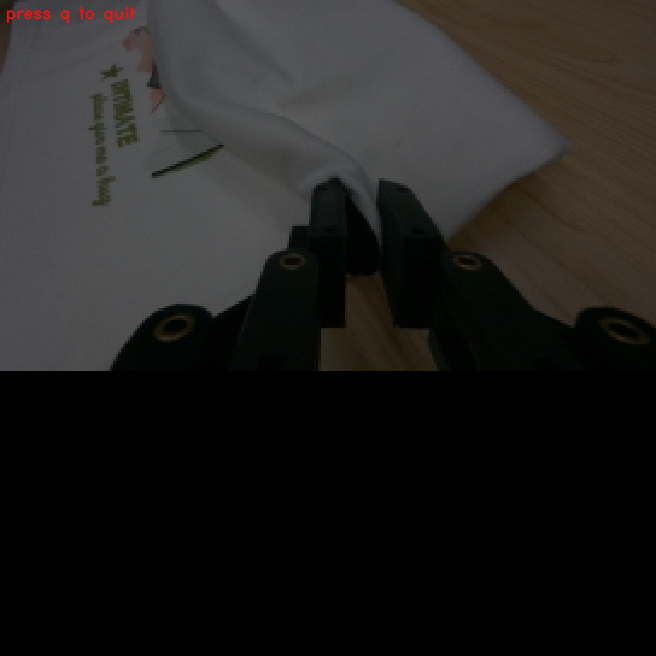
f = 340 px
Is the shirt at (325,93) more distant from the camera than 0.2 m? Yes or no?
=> No
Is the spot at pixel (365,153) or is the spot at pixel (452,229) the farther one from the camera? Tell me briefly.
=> The more distant is the spot at pixel (365,153).
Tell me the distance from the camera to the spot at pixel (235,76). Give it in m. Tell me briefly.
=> Roughly 0.164 m from the viewpoint.
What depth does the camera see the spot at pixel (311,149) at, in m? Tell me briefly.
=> That's 0.113 m.
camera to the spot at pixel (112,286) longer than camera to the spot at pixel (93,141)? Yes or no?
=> No
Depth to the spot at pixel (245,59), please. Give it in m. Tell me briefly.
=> It's roughly 0.169 m from the lens.
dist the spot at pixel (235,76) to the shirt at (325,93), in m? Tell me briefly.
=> Close to 0.049 m.
